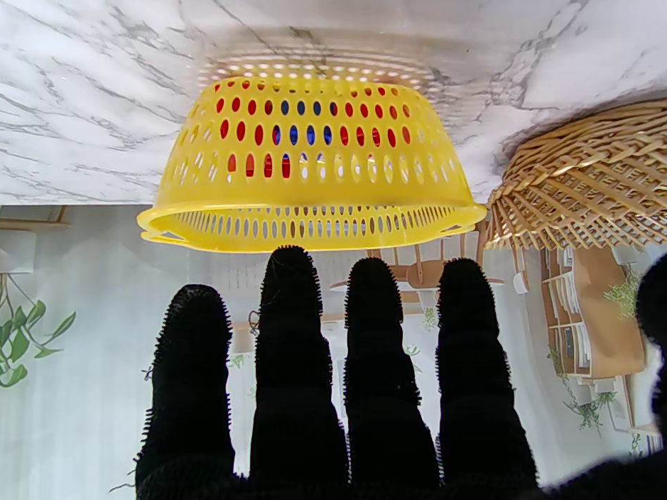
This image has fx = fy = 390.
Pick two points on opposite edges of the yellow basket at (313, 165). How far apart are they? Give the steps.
Actual span ≈ 12.8 cm
Opposite edges: (167, 165), (459, 165)
Span in the image = 459 - 167 = 292 px
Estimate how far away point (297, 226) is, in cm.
29.7
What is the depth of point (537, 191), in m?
0.25
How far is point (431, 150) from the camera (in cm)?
17.8
